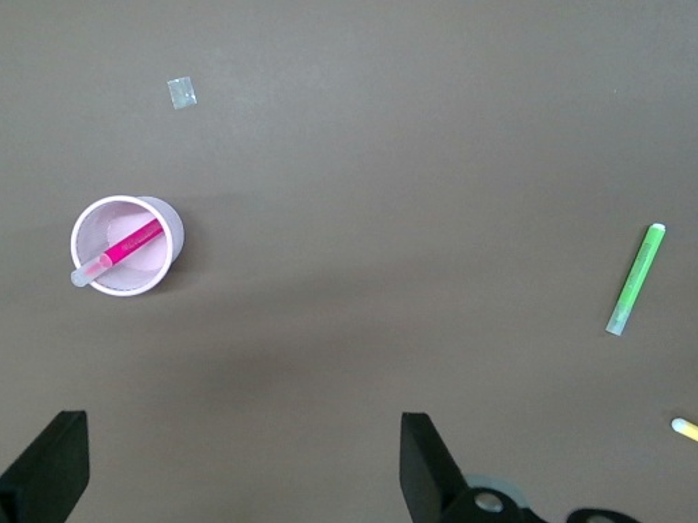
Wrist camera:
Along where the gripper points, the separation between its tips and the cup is 14.6 inches.
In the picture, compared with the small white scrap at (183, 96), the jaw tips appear lower.
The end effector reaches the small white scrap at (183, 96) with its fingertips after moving 3.5 inches to the left, 6.3 inches up and 15.6 inches forward.
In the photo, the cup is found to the left of the gripper.
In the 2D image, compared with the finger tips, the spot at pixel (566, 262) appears higher.
